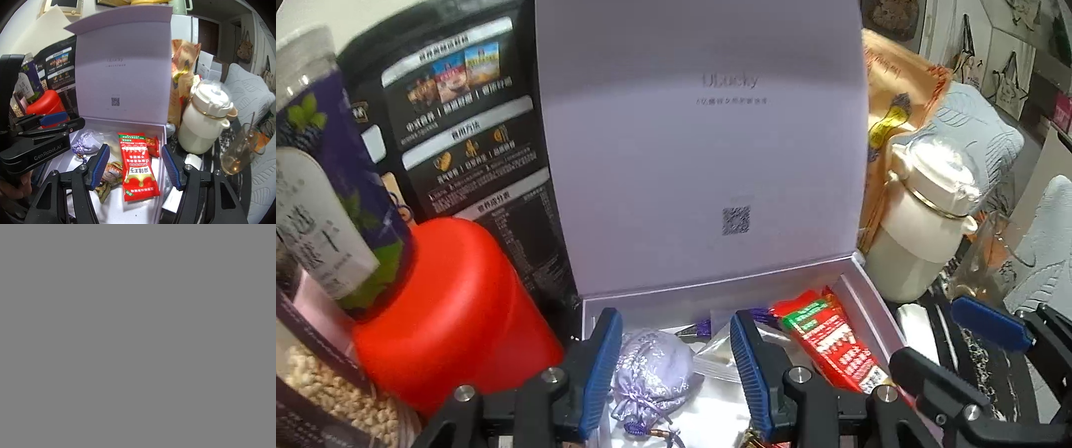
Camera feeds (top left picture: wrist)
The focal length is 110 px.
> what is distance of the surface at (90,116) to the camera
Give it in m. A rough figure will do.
0.25 m
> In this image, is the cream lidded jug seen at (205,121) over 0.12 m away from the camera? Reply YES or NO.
YES
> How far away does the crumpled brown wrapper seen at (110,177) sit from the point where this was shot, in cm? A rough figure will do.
15 cm
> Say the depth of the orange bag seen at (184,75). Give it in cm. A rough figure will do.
17 cm
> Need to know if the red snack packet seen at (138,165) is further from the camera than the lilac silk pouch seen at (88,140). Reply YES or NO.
NO
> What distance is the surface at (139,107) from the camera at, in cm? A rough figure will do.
22 cm
